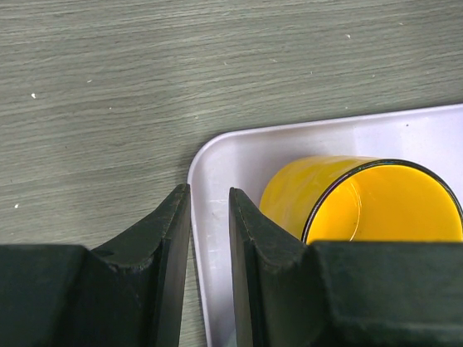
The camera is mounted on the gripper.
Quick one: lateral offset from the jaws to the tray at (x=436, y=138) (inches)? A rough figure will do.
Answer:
right by 7in
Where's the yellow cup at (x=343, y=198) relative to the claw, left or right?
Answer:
right
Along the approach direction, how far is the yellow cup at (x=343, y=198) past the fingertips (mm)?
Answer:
about 42mm
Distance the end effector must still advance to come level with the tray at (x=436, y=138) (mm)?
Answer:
about 89mm
